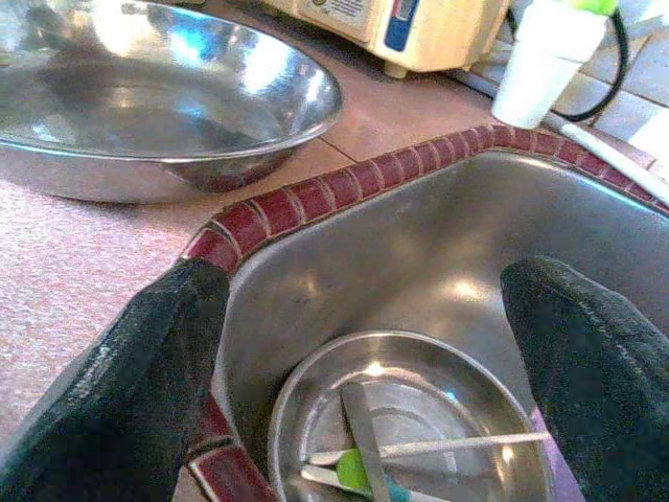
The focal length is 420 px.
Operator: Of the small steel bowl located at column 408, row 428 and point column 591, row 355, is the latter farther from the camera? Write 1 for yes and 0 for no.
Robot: 0
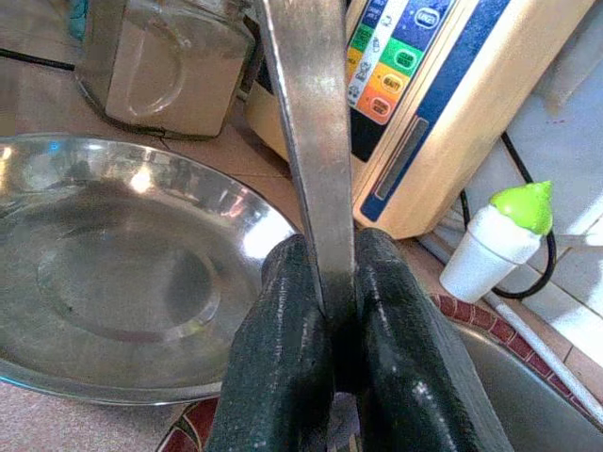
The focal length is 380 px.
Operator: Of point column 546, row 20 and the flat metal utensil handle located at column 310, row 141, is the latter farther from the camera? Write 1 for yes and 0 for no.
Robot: 0
